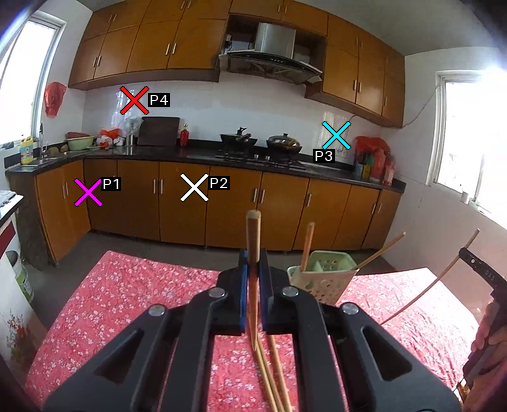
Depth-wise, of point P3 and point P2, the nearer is point P2.
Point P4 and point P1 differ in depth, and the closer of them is point P1.
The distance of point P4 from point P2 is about 127 centimetres.
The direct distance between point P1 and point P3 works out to 257 centimetres.
